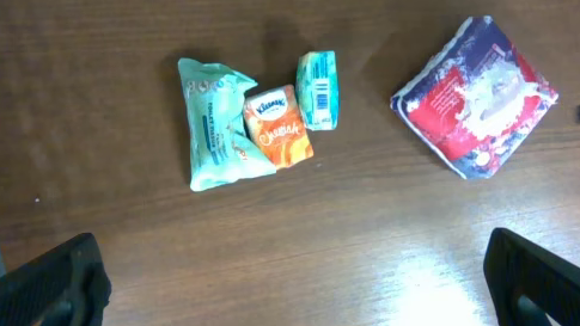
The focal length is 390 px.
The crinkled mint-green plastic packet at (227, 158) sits 26.7 centimetres from the gripper's fingertips.
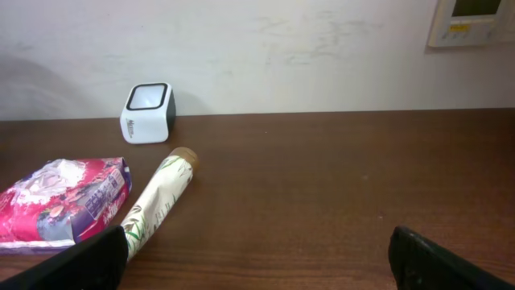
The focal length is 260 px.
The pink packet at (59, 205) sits 28.6 centimetres from the gripper's fingertips.
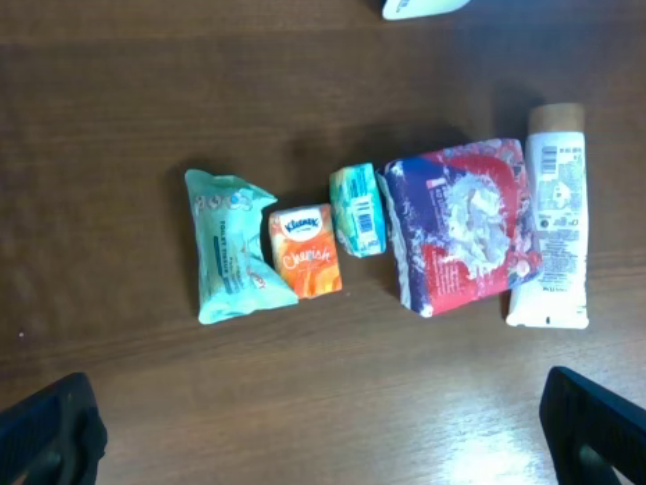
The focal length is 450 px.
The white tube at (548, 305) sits 40.4 centimetres from the gripper's fingertips.
